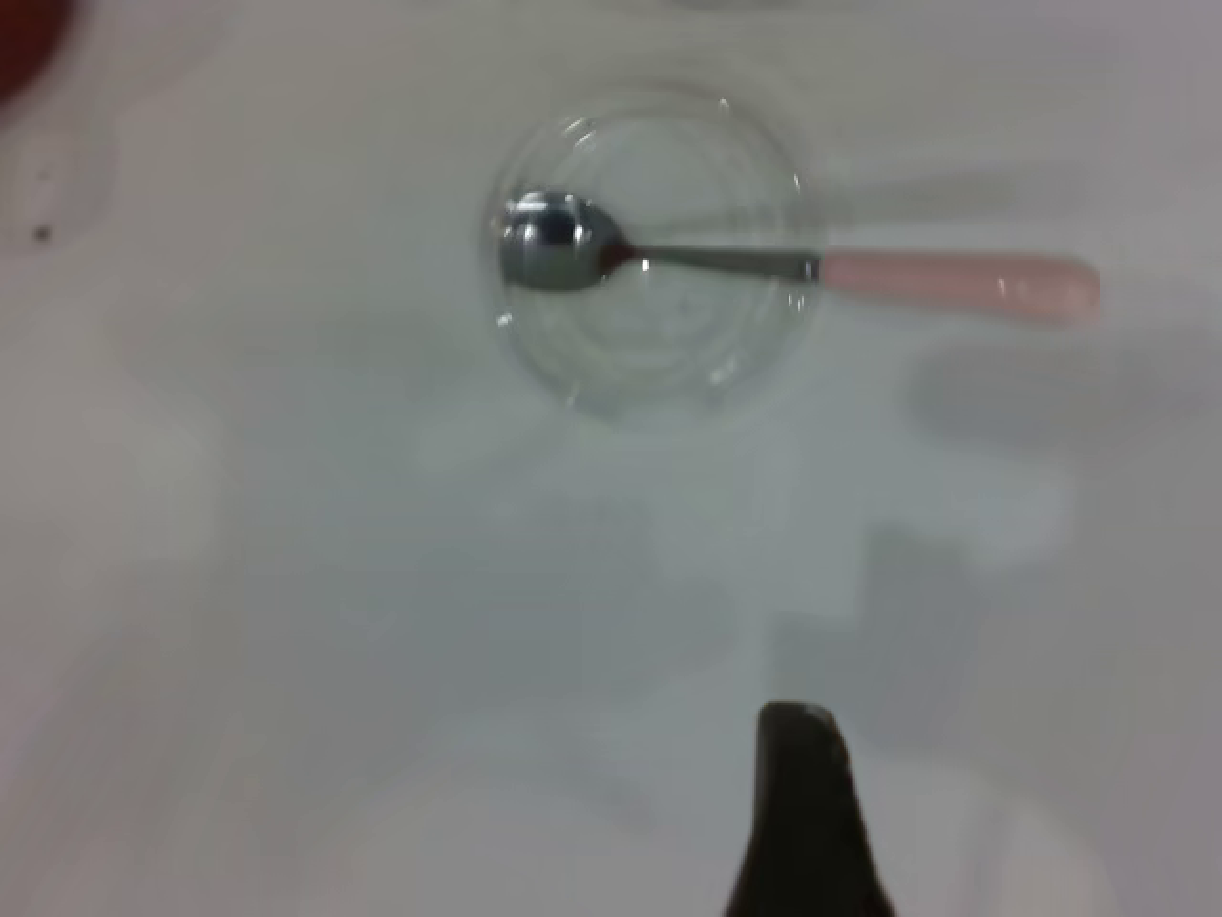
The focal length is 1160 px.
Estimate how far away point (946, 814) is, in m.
0.29
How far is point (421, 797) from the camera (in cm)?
32.2
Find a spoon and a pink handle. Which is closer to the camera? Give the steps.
Spoon: at (562, 243), depth ≈ 31.2 cm
Pink handle: at (1016, 285), depth ≈ 26.1 cm
Depths: 26.1 < 31.2
Closer: pink handle
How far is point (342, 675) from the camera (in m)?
0.33
